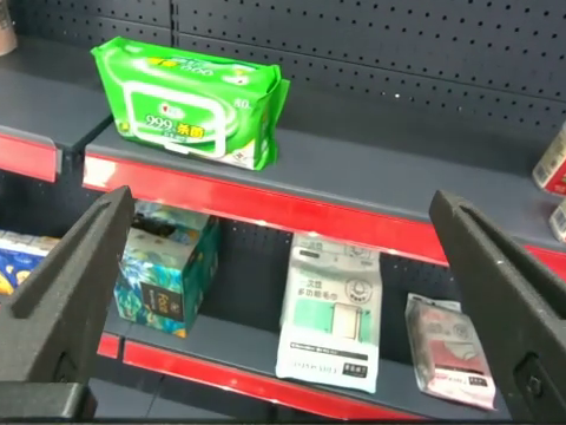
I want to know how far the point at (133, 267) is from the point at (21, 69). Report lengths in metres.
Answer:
0.32 metres
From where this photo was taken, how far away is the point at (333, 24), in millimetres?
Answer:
579 millimetres
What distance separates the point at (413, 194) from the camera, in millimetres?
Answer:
442 millimetres
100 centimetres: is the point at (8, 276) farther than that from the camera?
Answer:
no
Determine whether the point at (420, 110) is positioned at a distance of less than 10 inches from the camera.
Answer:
no
